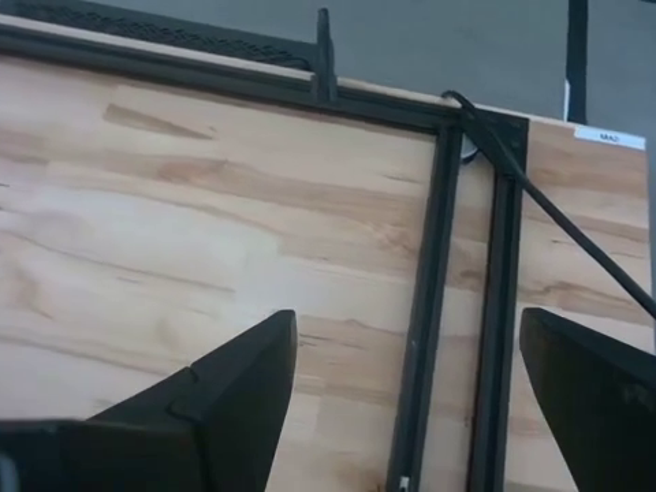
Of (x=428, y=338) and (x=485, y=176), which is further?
(x=485, y=176)

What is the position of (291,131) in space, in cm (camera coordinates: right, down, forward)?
(-3.1, -10.2, 39.9)

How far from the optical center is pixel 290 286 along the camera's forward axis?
0.350 m

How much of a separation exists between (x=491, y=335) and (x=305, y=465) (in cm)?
16.2

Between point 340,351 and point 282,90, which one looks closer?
point 340,351

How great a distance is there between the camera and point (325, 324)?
1.113ft

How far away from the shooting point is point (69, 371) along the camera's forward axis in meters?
0.333

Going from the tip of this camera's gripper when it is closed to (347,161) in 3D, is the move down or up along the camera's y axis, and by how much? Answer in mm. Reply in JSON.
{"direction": "up", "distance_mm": 92}

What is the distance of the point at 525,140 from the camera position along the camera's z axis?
1.213 ft

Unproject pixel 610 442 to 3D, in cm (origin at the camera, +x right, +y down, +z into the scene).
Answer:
(4.6, 3.2, 6.8)

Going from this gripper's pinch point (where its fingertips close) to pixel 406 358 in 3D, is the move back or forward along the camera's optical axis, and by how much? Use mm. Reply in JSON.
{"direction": "forward", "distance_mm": 216}

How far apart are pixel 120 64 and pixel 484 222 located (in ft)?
1.161

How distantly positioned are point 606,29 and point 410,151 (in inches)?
66.33

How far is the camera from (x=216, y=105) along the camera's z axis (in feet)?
1.346

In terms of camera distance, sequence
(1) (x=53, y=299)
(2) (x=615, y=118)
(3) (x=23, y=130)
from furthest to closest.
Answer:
(2) (x=615, y=118) > (3) (x=23, y=130) > (1) (x=53, y=299)

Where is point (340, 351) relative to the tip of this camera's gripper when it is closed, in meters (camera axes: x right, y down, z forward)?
(-0.010, 0.060, 0.224)

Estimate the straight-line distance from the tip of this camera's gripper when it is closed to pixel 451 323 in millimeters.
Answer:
246

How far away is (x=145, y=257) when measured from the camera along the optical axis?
362 millimetres

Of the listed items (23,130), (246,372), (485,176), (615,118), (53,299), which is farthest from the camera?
(615,118)

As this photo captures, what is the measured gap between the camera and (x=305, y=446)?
309mm

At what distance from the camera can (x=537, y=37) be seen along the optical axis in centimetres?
154.5

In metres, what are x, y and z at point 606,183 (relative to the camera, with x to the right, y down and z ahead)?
(0.252, -0.056, 0.379)

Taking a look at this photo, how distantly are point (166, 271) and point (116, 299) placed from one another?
41 millimetres

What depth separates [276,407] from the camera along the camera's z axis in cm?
9.1

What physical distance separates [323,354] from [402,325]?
6.4 centimetres

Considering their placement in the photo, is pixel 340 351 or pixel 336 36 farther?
pixel 336 36

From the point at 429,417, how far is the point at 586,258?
188 mm
